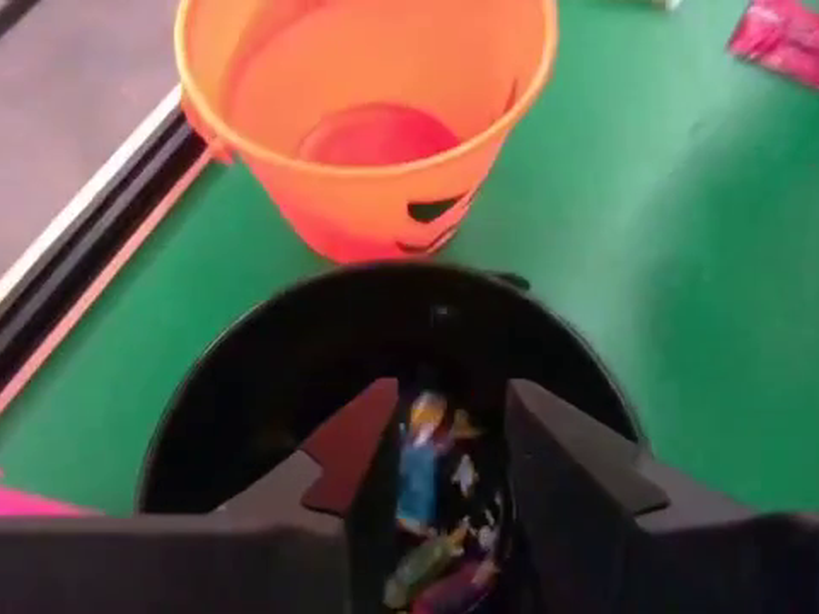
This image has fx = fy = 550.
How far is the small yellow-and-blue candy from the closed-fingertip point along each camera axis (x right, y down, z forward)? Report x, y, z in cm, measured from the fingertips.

(-0.3, 4.4, 14.8)

